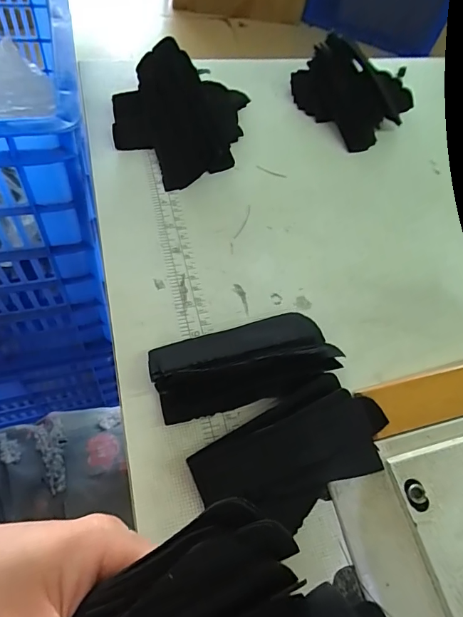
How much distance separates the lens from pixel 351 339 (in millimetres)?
313

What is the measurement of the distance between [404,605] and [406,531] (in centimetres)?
3.7

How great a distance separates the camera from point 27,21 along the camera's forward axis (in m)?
0.819

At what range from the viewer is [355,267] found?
13.83 inches

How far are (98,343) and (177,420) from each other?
0.431 meters

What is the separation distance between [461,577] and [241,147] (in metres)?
0.364

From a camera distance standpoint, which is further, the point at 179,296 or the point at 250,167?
the point at 250,167

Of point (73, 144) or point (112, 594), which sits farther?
point (73, 144)

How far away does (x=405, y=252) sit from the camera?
37.2 centimetres

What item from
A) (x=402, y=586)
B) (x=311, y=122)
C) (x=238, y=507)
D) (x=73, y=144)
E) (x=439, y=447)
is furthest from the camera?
(x=311, y=122)

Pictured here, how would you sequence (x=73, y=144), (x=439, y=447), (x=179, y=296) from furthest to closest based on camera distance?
1. (x=73, y=144)
2. (x=179, y=296)
3. (x=439, y=447)

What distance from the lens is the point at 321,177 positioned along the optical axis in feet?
1.324

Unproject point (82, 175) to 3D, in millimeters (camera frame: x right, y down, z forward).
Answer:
(-134, -120, 379)

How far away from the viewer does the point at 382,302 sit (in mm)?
335

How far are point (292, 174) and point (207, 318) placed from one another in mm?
178

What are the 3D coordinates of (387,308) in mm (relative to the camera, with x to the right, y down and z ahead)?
(123, 0, 332)

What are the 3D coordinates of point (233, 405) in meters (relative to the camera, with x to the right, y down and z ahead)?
(0.002, 0.061, 0.265)

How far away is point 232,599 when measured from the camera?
0.136m

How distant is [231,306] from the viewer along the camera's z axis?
1.031 feet

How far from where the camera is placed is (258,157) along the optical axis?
399 millimetres

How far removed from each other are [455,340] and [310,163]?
8.27 inches

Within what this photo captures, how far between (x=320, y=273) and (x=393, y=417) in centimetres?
12.3

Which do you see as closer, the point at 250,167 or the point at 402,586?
the point at 402,586
